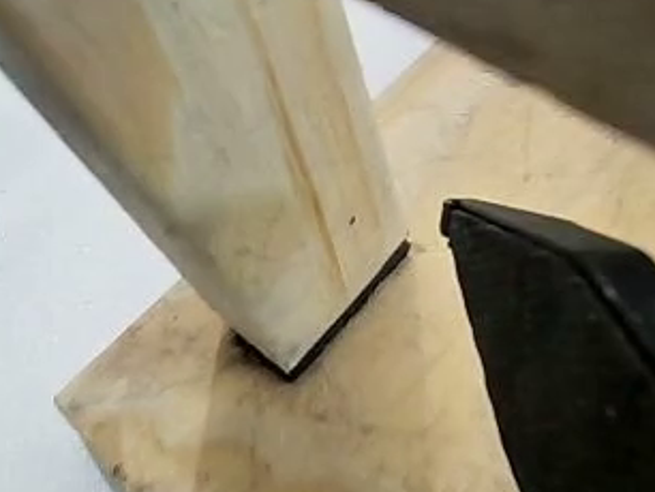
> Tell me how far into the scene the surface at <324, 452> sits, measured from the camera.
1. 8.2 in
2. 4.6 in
2
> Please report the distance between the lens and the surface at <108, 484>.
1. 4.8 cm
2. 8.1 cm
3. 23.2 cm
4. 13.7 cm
4
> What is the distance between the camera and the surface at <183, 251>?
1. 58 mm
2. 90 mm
2
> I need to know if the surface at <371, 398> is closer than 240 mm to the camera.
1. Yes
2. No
1
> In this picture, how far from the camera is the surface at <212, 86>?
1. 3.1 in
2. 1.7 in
1
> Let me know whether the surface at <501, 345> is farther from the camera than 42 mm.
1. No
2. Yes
2
